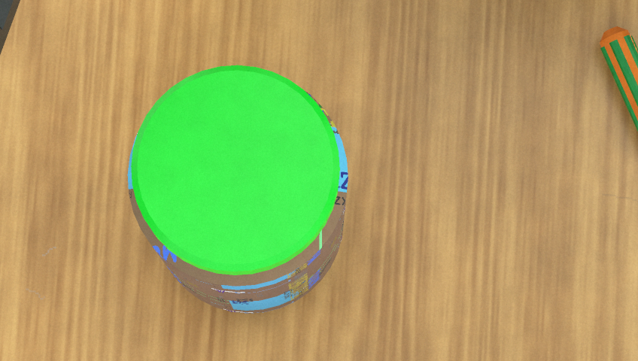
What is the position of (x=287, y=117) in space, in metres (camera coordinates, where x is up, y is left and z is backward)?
(0.019, 0.009, -0.600)

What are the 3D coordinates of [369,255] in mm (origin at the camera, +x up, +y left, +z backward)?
(-27, -18, -726)

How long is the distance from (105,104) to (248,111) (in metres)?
0.146

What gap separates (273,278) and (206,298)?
80 millimetres

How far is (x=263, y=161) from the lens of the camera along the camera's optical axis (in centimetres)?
59.8

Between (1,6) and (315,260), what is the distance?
134 mm

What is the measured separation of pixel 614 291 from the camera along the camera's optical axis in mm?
724

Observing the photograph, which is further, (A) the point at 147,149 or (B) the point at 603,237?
(B) the point at 603,237

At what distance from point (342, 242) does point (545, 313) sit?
0.078 m

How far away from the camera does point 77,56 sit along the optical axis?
737 millimetres

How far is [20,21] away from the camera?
0.738 m

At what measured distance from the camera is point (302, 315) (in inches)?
28.45

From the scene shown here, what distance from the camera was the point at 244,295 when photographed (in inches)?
25.47

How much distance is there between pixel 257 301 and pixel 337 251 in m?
0.051

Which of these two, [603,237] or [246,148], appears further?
[603,237]

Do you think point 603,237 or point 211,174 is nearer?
point 211,174

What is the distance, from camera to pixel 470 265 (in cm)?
72.5

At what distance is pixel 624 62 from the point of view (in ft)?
2.375

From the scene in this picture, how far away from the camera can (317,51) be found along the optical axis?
0.737 m

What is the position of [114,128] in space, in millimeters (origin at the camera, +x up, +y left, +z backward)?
(19, 75, -733)

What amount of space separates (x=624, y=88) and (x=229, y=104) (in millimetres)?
187
